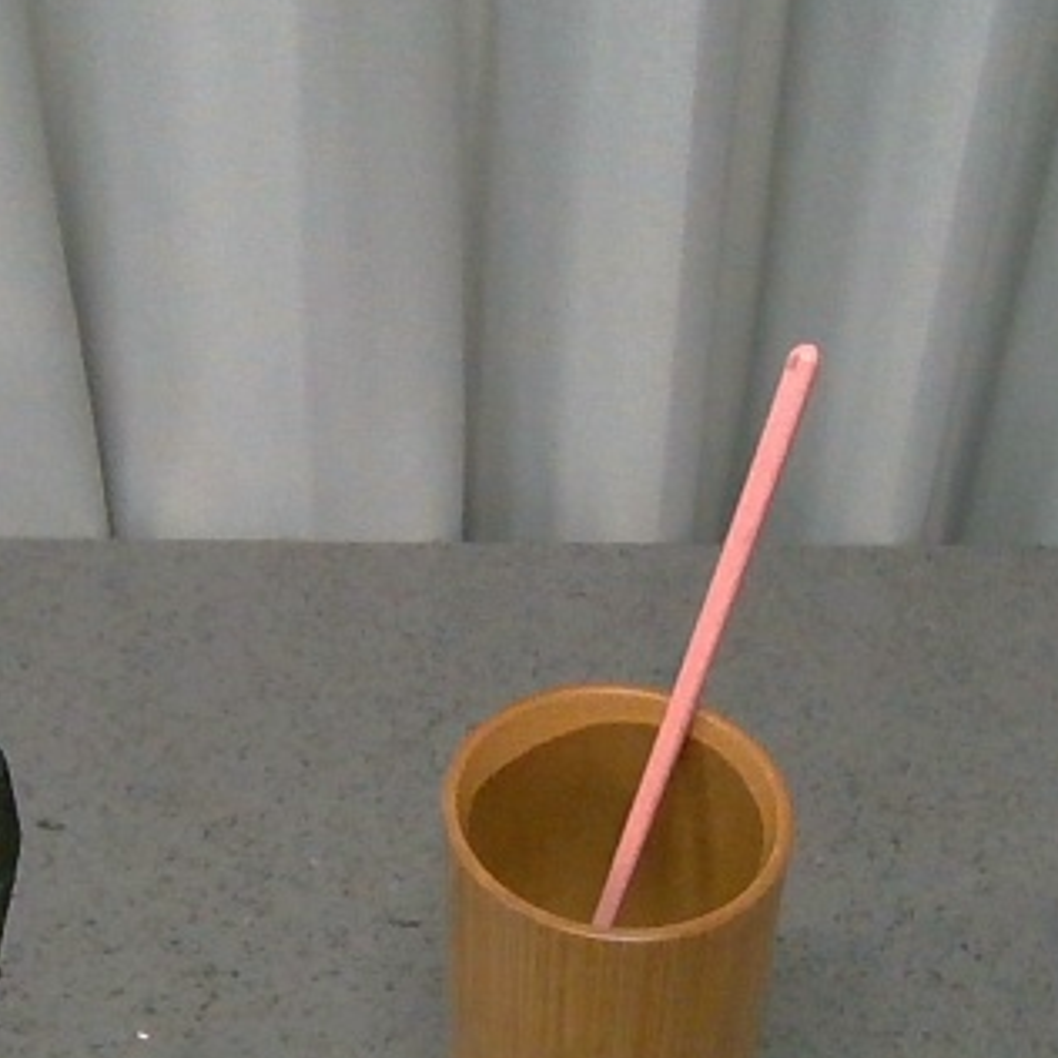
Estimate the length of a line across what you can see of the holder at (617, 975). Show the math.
True size ≈ 7.3 cm
Edges: (450, 974), (768, 974)
Apparent size = 768 - 450 = 318 px
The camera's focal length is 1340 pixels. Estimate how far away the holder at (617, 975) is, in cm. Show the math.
Distance from the camera = focal length * true size / apparent size = 1340 * 7.3 / 318 = 30.8 cm
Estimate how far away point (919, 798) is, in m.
0.492
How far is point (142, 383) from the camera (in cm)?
62.0
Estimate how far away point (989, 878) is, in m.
0.458
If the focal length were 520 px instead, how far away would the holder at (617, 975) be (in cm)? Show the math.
Distance from the camera = focal length * true size / apparent size = 520 * 7.3 / 318 = 11.9 cm
